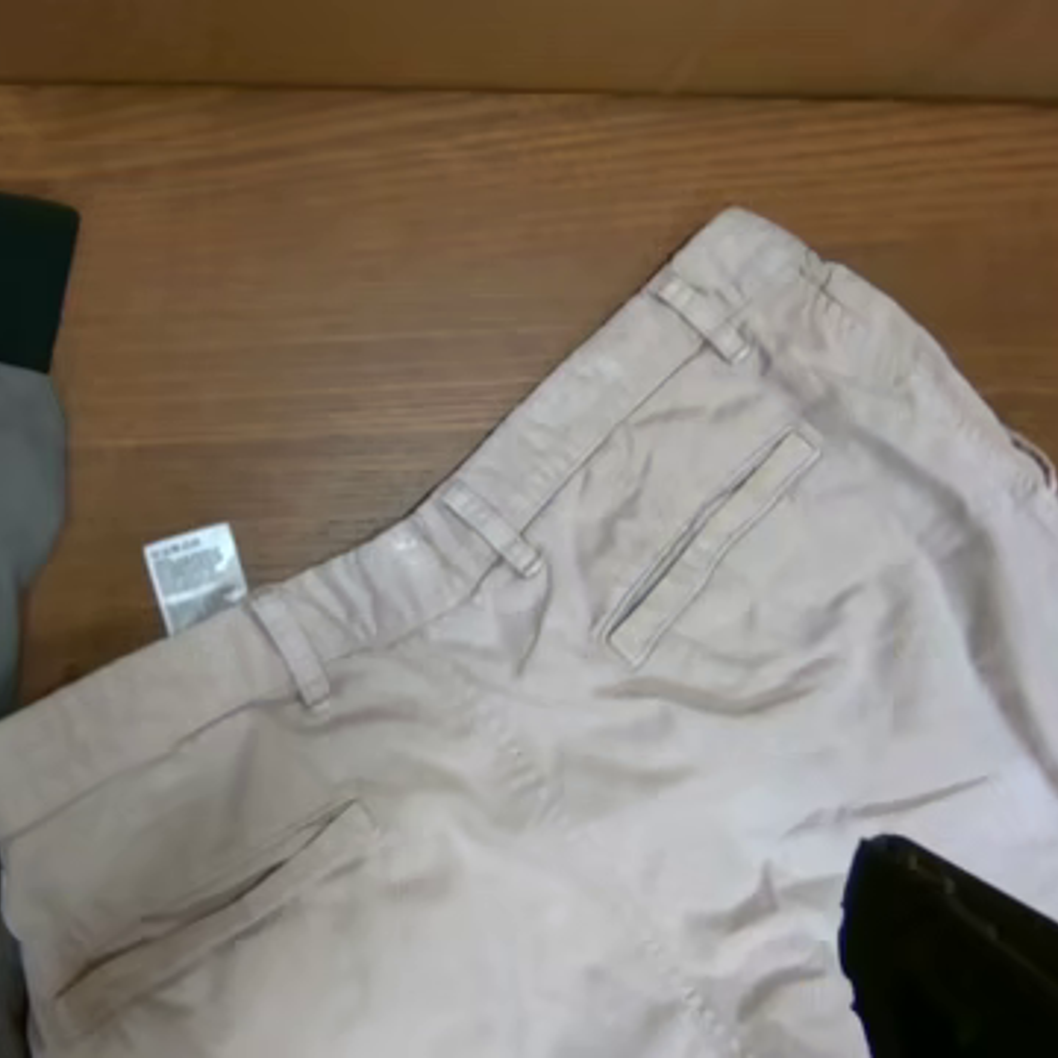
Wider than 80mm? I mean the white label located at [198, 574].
no
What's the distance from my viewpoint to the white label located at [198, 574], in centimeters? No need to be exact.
41
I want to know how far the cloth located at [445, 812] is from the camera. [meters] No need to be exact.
0.41
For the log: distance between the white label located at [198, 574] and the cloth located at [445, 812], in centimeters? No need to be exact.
15
